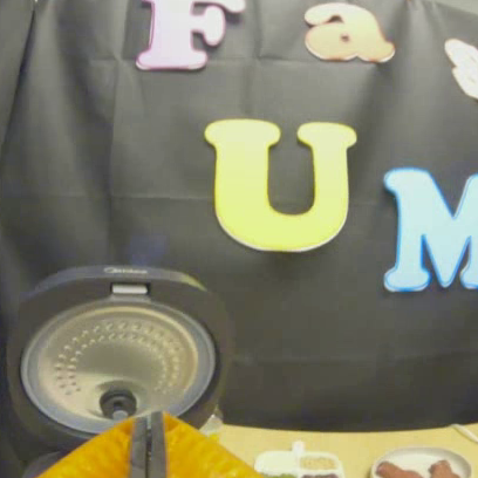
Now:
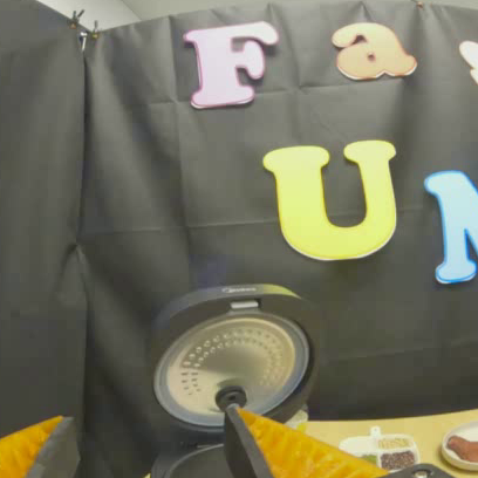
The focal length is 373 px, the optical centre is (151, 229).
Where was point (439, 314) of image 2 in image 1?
[383, 324]
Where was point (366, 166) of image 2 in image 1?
[320, 151]
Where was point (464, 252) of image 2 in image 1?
[418, 259]
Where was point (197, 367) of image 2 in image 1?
[75, 362]
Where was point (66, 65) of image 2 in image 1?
[12, 16]
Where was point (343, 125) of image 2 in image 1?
[302, 105]
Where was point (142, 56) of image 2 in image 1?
[94, 12]
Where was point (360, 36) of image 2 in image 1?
[336, 16]
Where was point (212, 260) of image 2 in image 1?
[135, 236]
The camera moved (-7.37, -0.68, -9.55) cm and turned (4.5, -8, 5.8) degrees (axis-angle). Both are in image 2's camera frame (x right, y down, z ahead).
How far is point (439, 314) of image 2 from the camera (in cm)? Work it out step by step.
In image 1: (383, 324)
Lens distortion: too large to triangulate
Estimated depth ≈ 70.7 cm
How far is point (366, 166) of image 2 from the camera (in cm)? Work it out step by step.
In image 1: (320, 151)
Lens distortion: too large to triangulate
Estimated depth ≈ 82.6 cm
